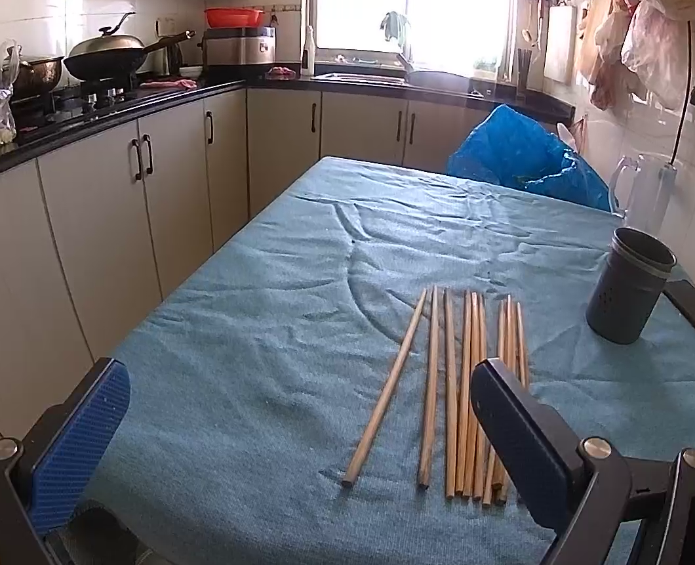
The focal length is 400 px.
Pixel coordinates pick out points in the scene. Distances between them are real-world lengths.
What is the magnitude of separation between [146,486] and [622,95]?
1.396 metres

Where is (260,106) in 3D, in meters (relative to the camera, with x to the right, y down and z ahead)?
(-0.380, -0.786, 1.654)

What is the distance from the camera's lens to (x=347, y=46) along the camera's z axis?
6.626 ft

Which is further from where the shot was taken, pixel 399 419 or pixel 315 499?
pixel 399 419

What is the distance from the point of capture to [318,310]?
0.374 m

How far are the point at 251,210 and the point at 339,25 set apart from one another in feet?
3.902

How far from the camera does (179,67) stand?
1609 mm

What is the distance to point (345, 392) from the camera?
0.958 ft

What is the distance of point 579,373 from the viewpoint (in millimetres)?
325

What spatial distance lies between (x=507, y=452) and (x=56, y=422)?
0.109m

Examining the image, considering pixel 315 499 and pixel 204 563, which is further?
pixel 315 499

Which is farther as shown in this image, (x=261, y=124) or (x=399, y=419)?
(x=261, y=124)

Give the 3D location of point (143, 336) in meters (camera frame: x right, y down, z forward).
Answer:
(-0.172, 0.049, 0.310)

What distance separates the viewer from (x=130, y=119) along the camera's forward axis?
0.966 metres

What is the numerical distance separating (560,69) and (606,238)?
130.2 centimetres

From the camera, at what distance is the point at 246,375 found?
0.293 m

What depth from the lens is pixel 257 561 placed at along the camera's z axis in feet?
0.581

